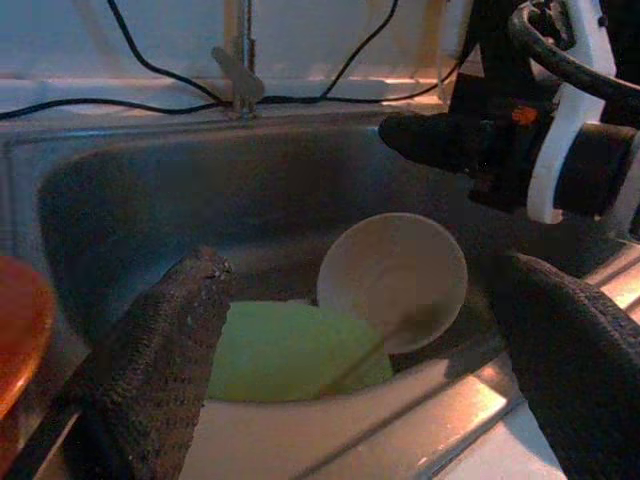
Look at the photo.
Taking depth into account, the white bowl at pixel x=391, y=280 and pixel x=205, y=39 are 35.6 centimetres apart.
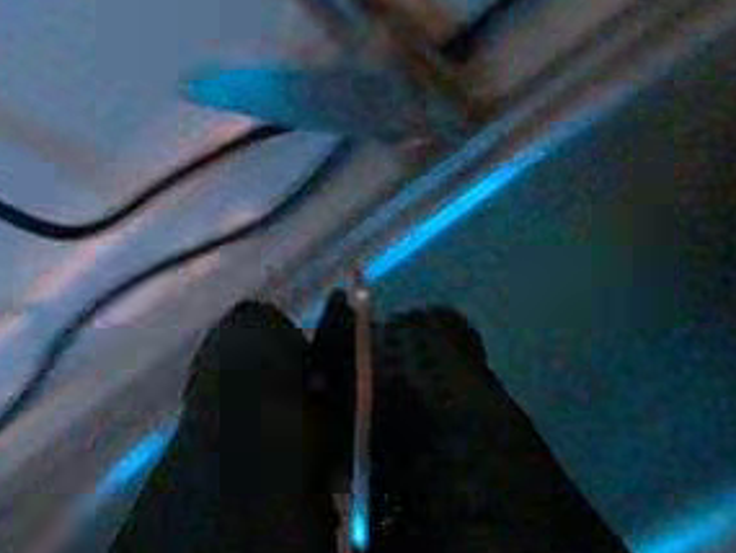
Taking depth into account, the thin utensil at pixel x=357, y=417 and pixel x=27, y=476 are 33.5 centimetres apart.
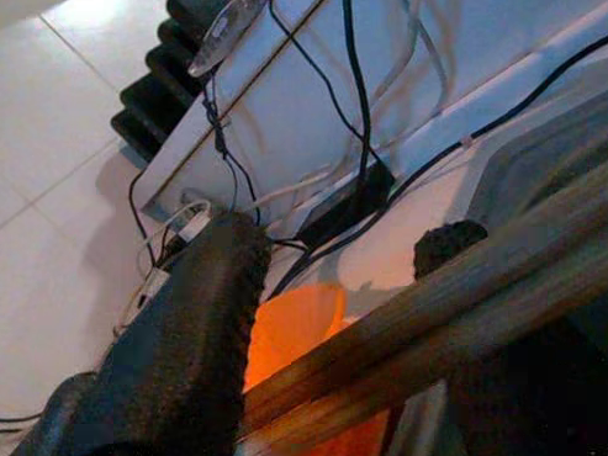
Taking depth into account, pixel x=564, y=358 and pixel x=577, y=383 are 0.4 centimetres apart.
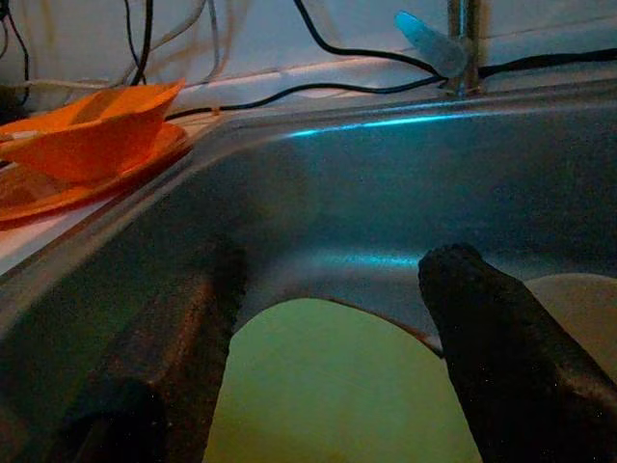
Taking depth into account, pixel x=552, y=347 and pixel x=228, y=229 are 33.4 centimetres apart.
